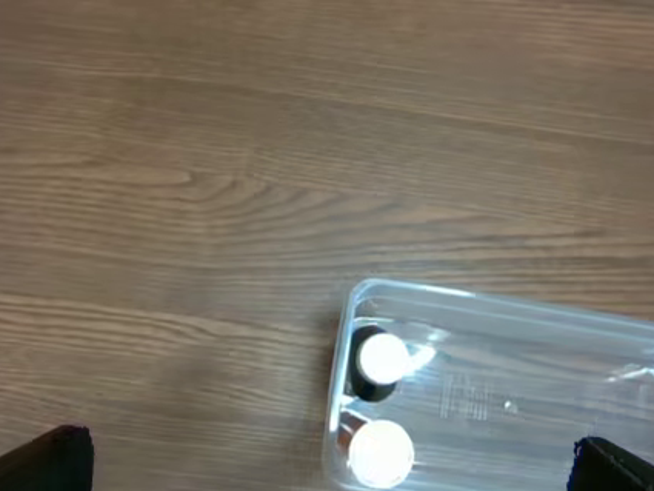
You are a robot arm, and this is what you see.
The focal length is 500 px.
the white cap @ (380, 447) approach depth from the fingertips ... 12 cm
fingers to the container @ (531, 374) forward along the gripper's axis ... 27 cm
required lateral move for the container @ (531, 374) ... right
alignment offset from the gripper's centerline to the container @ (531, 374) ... right by 17 cm and down by 19 cm
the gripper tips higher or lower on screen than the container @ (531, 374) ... lower
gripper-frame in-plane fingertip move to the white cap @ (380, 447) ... right by 3 cm and down by 12 cm
